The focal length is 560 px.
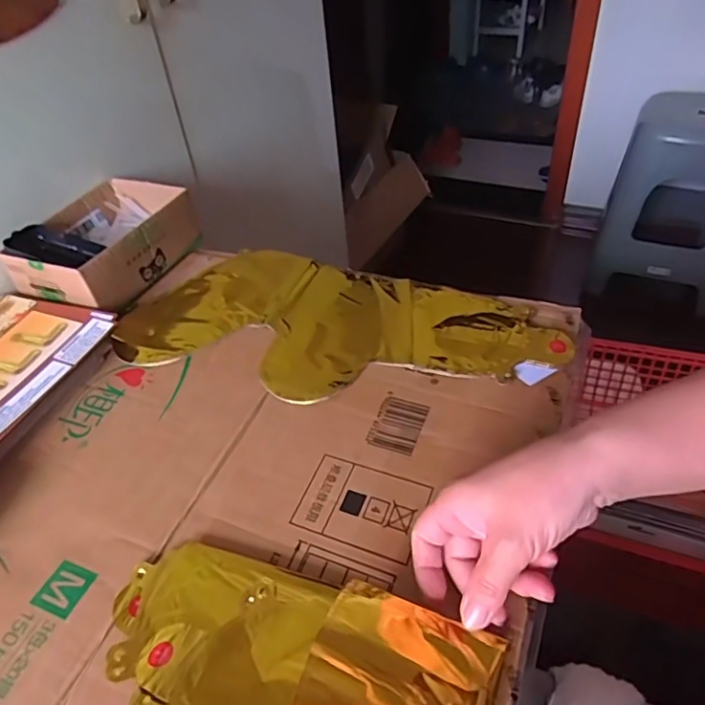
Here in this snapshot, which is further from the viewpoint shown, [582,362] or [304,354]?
[582,362]

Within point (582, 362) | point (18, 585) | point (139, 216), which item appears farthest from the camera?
point (582, 362)

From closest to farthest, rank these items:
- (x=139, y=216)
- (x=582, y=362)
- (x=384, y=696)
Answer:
(x=384, y=696)
(x=139, y=216)
(x=582, y=362)

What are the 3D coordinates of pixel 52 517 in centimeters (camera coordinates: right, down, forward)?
(-23.4, 12.9, 43.6)

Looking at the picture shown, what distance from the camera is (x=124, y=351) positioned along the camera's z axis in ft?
1.888

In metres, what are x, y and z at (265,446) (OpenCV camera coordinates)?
(-0.072, 0.077, 0.464)

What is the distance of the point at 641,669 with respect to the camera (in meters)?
0.737

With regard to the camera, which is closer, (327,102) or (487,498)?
(487,498)

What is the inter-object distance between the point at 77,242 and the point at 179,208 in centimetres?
12.0

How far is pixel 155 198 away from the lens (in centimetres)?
69.8

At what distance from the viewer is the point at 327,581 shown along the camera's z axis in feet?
1.241

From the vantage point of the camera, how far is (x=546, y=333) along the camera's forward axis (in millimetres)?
531

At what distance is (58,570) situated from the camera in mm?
402

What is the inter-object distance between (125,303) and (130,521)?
290 mm

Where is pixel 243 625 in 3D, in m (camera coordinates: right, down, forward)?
(-0.068, 0.170, 0.351)

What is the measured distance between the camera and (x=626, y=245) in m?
1.798

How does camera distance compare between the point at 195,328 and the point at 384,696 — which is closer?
the point at 384,696

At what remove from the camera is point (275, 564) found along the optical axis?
1.281ft

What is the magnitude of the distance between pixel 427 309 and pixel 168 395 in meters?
0.267

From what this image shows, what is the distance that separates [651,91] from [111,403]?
7.129 ft

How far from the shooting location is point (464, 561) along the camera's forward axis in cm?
35.9

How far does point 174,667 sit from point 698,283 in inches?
77.59

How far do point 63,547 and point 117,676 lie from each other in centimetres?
11.8
